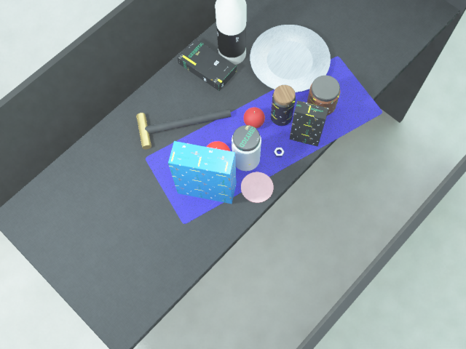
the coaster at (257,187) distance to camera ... 1.6 meters
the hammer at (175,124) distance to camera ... 1.6 meters
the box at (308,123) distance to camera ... 1.5 meters
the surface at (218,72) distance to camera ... 1.7 meters
